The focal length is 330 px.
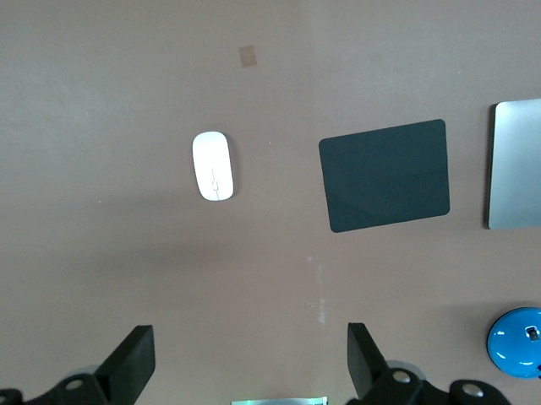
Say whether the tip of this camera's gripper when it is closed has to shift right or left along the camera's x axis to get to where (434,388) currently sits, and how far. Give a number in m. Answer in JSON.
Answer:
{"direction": "right", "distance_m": 0.064}

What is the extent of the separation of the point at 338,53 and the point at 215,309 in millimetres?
483

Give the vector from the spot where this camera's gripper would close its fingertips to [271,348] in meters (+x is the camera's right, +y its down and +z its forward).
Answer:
(0.008, 0.210, 0.458)

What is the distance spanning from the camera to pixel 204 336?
2.024 ft

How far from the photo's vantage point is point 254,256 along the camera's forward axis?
577mm

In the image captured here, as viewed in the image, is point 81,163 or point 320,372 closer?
point 81,163

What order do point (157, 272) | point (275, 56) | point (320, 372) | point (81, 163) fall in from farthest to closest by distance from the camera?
point (320, 372) > point (157, 272) > point (81, 163) > point (275, 56)

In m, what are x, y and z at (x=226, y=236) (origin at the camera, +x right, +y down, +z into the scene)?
(-0.082, 0.053, 0.570)

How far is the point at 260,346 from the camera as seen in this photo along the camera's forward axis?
24.46 inches

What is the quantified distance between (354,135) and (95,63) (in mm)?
418

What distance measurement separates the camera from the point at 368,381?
4.54 inches

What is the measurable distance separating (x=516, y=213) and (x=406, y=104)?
272 mm

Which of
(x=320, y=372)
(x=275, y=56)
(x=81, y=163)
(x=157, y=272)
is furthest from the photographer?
(x=320, y=372)

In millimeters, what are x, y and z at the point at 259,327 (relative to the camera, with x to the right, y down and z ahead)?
(-25, 228, 612)

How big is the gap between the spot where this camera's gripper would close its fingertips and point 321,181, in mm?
405

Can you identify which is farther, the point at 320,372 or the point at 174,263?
the point at 320,372

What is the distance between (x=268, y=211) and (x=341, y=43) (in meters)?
0.286

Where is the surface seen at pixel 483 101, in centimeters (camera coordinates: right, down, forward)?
(33.2, -16.5, 51.1)

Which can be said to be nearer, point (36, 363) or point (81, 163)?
point (81, 163)

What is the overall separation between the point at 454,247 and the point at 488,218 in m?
0.074

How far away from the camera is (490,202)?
549 millimetres

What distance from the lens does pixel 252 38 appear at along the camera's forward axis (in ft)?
1.608

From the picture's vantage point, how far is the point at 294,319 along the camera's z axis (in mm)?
607

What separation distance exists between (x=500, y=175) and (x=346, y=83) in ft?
0.982

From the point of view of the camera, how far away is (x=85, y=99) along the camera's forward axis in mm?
514

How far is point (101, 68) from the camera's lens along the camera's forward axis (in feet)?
1.647

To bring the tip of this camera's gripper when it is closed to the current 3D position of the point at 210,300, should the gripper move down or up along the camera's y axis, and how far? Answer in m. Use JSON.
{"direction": "down", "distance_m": 0.111}
